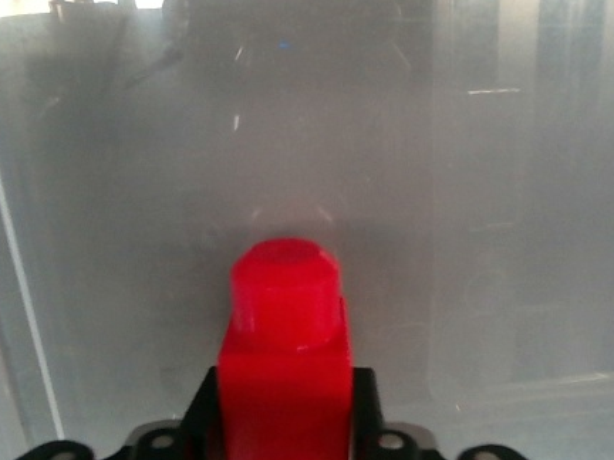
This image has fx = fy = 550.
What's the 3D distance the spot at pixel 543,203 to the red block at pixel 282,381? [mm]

about 86 mm

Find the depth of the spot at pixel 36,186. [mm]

about 149 mm

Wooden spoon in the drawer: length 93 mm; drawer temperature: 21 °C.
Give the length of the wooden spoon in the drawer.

The wooden spoon is 93 mm long.

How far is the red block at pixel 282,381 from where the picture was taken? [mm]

about 129 mm

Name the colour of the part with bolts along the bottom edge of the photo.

The part with bolts is black.

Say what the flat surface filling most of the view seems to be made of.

Scuffed metal, by its look

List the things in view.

There is a red block with a rounded knob, a black bolted part and a scuffed grey surface.

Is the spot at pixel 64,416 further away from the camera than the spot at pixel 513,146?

yes

